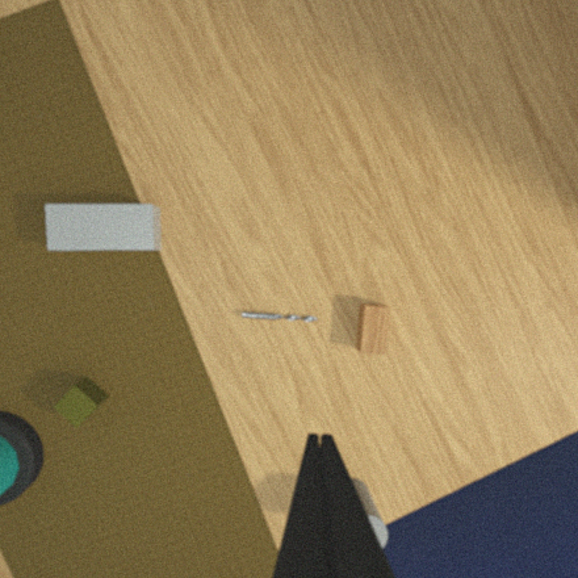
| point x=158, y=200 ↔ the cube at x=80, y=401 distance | 200 mm. |
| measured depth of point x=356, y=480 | 406 mm. |
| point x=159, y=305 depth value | 384 mm. |
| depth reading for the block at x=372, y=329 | 377 mm. |
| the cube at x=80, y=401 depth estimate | 357 mm. |
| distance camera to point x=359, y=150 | 386 mm. |
